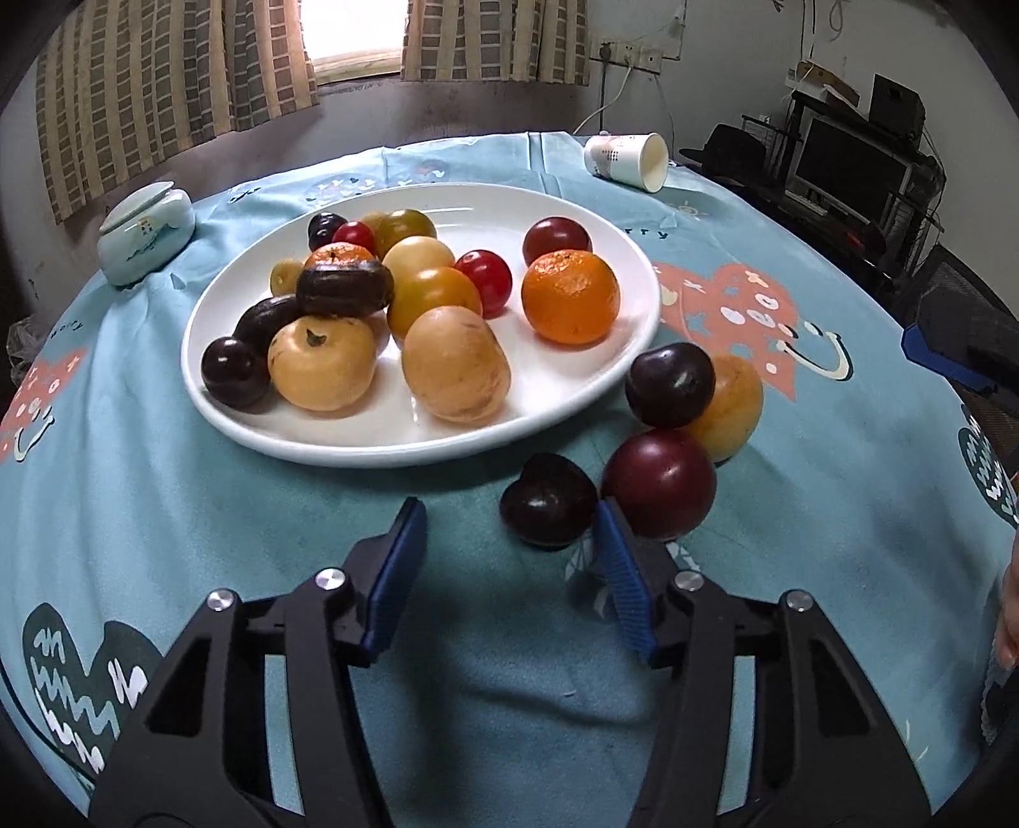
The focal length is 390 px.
- Moving at the same steady speed straight from the camera, which could the gripper reach first, the yellow-orange fruit at pixel (731, 409) or the paper cup?
A. the yellow-orange fruit B. the paper cup
- A
- Suppose a lens blur is added that grows stronger with distance from the camera. Which of the paper cup or the tan fruit at pixel (456, 362) would be more blurred?
A. the paper cup B. the tan fruit
- A
- A list of the two items meant to run from left to right was accidentally written right to left. Which item heads that mistaken list, the paper cup or the tan fruit at pixel (456, 362)?
A. the paper cup B. the tan fruit
- A
- Suppose the image were accidentally flipped horizontally. Would the red plum at pixel (658, 482) then show up to the left or right of the tan fruit at pixel (456, 362)?
A. left B. right
- A
- In a y-up frame laid over the photo, is the y component of the offset vector from the tan fruit at pixel (456, 362) toward the paper cup positive or negative?
A. positive B. negative
- A
